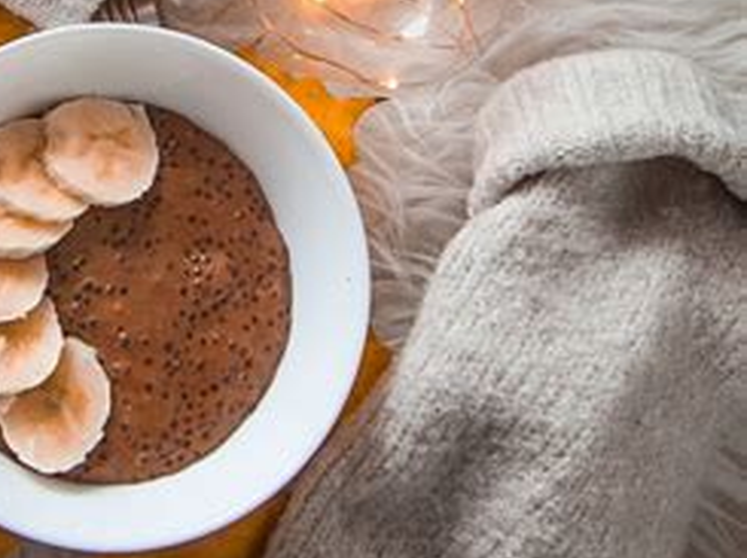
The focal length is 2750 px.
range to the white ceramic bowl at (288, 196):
77 cm
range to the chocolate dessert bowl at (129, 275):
77 cm
